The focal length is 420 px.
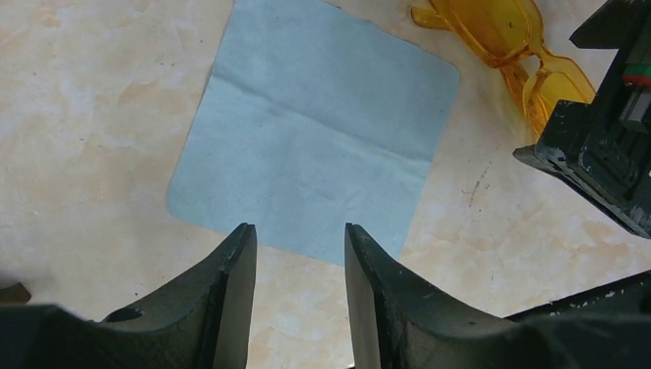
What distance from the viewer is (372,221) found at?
0.828 ft

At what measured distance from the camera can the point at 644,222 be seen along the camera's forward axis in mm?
196

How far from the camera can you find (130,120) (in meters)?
0.201

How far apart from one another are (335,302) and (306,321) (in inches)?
0.79

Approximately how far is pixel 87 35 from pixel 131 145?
0.055 metres

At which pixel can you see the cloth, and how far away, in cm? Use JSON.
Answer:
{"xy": [318, 132], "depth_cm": 23.4}

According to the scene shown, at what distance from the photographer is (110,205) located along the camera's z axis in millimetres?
203

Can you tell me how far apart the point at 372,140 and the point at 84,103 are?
0.498 feet

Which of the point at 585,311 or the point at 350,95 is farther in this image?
the point at 585,311

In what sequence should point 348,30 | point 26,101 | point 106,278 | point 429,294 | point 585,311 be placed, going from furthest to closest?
point 585,311
point 348,30
point 106,278
point 26,101
point 429,294

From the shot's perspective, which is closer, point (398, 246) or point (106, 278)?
point (106, 278)

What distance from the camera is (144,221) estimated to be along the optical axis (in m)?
0.209

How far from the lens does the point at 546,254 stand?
301 mm

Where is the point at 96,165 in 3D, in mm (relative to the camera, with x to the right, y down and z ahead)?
(-112, -9, 199)

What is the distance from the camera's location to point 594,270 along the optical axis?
31.9 cm

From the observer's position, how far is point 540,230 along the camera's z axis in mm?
297

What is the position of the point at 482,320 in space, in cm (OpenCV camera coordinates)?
(2.5, 2.2, 6.9)

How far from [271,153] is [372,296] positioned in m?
0.147
